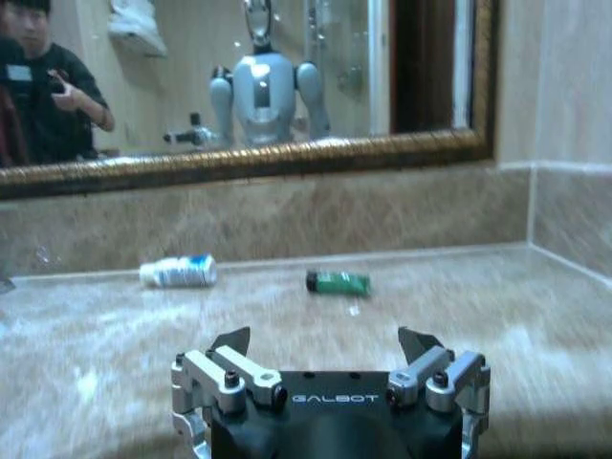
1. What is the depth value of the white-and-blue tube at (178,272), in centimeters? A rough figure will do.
55 centimeters from the camera.
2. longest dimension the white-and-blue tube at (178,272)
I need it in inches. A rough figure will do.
About 6 inches, I think.
